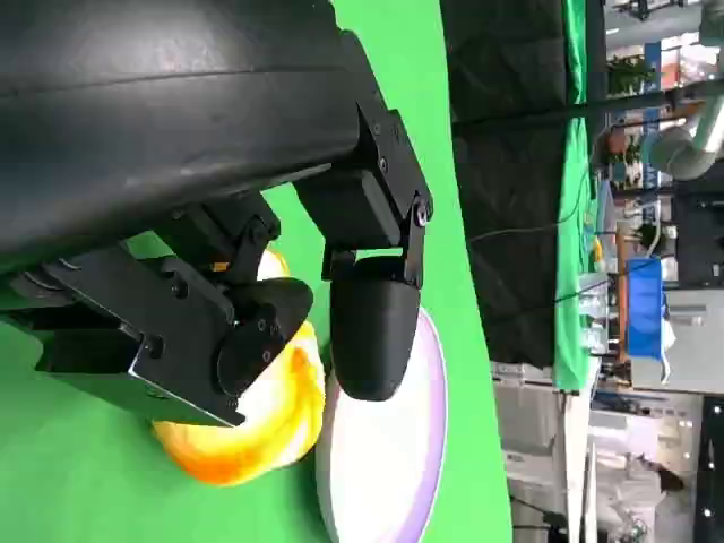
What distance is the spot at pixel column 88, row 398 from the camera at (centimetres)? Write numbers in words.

Sixteen centimetres

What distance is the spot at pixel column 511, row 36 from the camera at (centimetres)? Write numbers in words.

Eighty-one centimetres

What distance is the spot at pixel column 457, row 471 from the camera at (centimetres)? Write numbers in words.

Fifty-two centimetres

